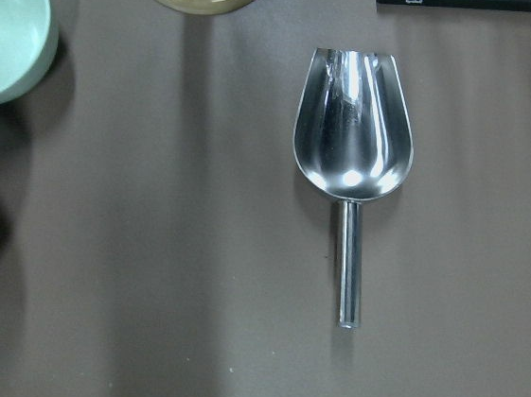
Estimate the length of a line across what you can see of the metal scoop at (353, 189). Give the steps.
Physical span ~ 23.4 cm
Edges: (353, 51), (353, 327)
Apparent span = 327 - 51 = 276 px
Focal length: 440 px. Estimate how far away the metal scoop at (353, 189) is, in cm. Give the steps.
Depth = focal length * physical span / apparent span = 440 * 23.4 / 276 = 37.3 cm
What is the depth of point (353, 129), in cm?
36.9
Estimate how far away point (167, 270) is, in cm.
36.8
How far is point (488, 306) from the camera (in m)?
0.384
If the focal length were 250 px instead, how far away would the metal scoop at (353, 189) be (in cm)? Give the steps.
Depth = focal length * physical span / apparent span = 250 * 23.4 / 276 = 21.2 cm
